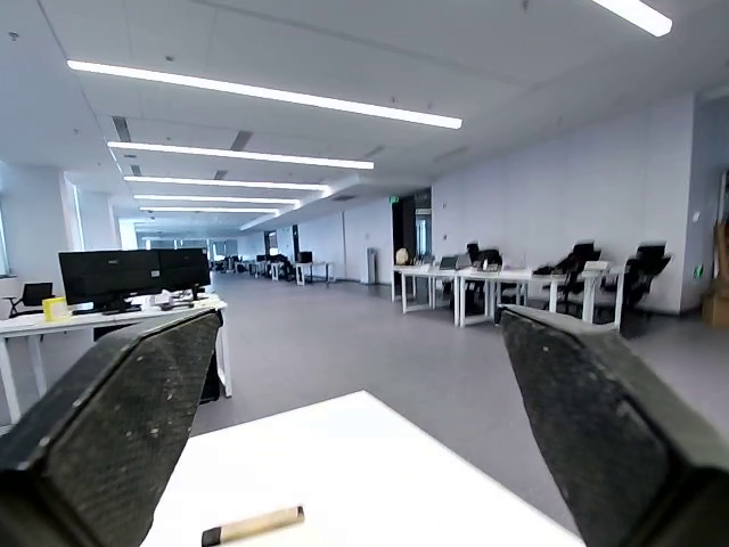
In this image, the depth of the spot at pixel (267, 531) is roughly 47 centimeters.
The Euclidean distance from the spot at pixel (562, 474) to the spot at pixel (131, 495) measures 9 centimeters.
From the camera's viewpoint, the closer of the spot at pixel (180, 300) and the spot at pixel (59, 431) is the spot at pixel (59, 431).
